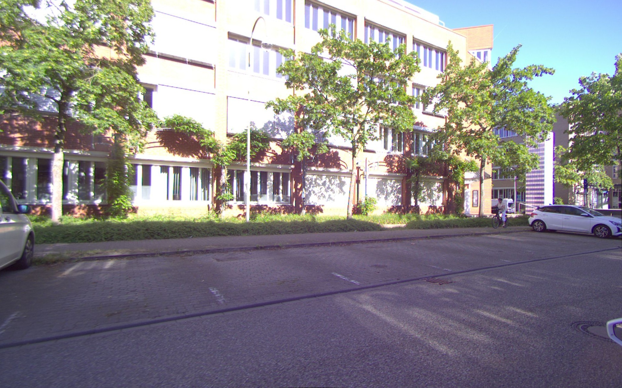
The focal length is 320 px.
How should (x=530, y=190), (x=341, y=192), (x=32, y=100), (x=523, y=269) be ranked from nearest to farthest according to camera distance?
(x=523, y=269)
(x=32, y=100)
(x=341, y=192)
(x=530, y=190)

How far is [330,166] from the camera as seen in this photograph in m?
20.2

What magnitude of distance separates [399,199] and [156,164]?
646 inches

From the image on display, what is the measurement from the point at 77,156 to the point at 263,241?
9988mm

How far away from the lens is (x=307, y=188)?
19.9 m

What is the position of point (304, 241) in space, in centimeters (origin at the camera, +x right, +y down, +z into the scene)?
(-29, 139, 1027)

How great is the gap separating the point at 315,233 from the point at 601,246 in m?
10.2

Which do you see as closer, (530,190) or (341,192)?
(341,192)

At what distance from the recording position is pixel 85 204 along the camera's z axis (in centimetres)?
1399

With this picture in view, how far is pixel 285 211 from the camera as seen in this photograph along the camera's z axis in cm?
1886

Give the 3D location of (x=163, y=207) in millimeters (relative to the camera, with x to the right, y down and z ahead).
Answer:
(-7321, 525, 15541)

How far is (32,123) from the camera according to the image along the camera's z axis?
13.0 metres

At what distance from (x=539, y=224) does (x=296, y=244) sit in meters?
14.2

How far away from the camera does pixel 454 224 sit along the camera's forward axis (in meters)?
18.7

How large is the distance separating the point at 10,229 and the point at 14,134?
10091 mm

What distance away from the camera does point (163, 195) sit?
16156 mm

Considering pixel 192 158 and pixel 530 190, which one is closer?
pixel 192 158

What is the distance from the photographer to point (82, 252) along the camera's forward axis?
24.3 ft

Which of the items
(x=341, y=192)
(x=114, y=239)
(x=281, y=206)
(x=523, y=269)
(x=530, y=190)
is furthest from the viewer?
(x=530, y=190)

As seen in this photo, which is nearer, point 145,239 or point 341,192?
point 145,239

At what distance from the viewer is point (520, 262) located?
813 centimetres

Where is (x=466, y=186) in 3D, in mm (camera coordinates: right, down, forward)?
(14816, -893, 30737)

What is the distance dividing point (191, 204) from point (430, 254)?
12011 millimetres
